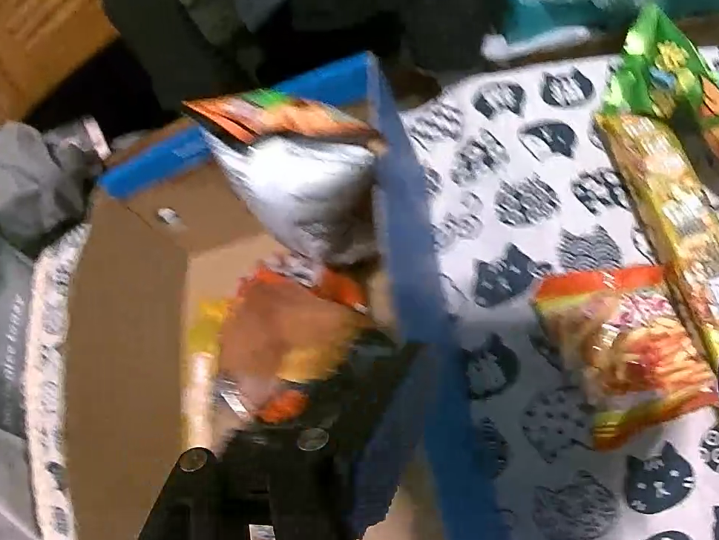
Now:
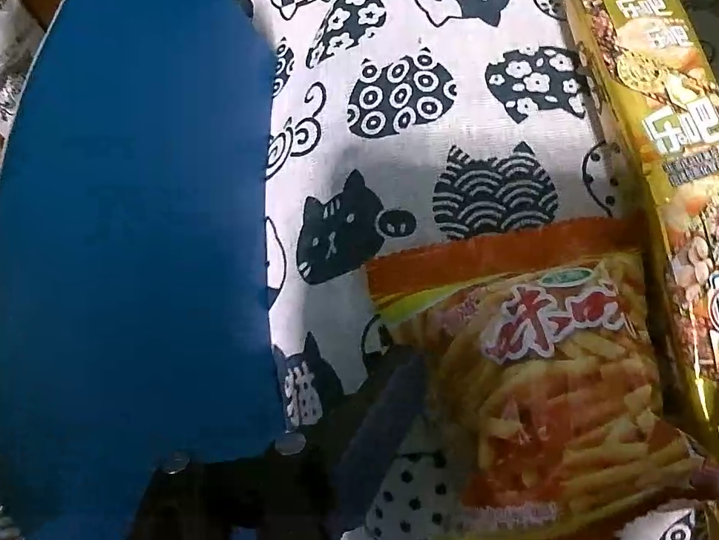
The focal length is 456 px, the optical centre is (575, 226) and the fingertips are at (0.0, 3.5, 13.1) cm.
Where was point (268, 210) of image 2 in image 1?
[443, 270]
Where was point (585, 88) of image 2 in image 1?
[628, 192]
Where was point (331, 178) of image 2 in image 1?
[493, 249]
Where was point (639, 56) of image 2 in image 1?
[656, 174]
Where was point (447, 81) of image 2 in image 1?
[551, 192]
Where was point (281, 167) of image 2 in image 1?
[450, 243]
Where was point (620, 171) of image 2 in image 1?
[653, 237]
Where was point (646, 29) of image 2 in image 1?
[659, 157]
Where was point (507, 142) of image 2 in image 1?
[590, 225]
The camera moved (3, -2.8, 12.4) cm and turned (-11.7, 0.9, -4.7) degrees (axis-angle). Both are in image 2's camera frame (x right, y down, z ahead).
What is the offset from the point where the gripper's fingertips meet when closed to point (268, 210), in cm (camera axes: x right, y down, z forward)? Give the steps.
Same point in image 1: (443, 270)
Lens distortion: too large to triangulate
Depth ≈ 14.0 cm
Right of the camera ≈ -11.3 cm
Down from the camera ≈ -0.6 cm
Offset = (right, down, depth) - fingertips = (-11.3, -0.6, 14.0) - (0.0, 3.5, 13.1) = (-11.3, -4.1, 0.9) cm
Between the fingers? no
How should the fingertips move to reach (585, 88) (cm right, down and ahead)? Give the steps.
Same point in image 1: (628, 192)
Lens distortion: small
Corrected for the turn = (628, 192) rotated by (11.7, -0.9, 4.7) degrees = (629, 100)
Parallax in x = 629 - 585 = 44 px
Pixels from centre = 629 - 575 = 54 px
Depth = (focal length * move right - pixels from centre * move ahead) / parallax = (456 * 3 - 54 * 12.4) / 44 = (1368 - 669.6) / 44 = 698.4 / 44 = 15.9 cm
Right of the camera ≈ 0.4 cm
Down from the camera ≈ -5.0 cm
Offset = (right, down, depth) - fingertips = (0.4, -5.0, 15.9) - (0.0, 3.5, 13.1) = (0.4, -8.5, 2.8) cm
Between the fingers? no
